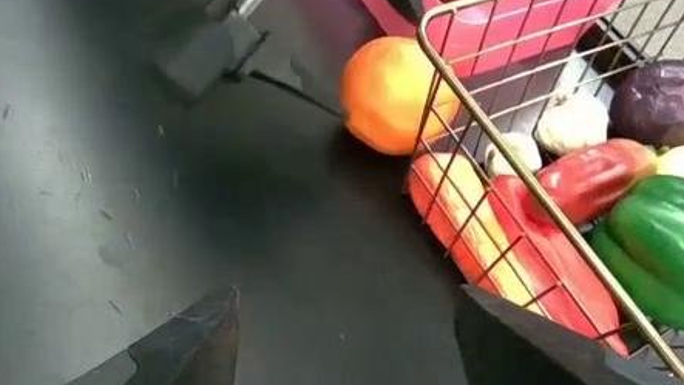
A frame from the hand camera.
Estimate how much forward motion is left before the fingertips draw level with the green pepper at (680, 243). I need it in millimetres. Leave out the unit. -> 149
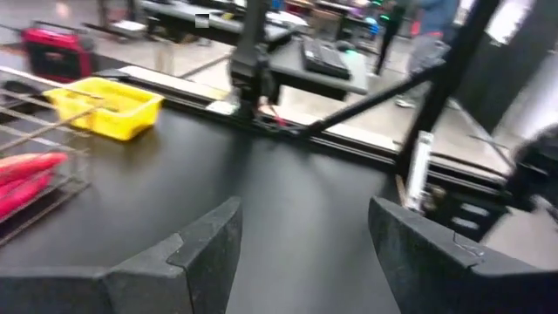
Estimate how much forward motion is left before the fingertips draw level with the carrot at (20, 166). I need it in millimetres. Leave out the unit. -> 212
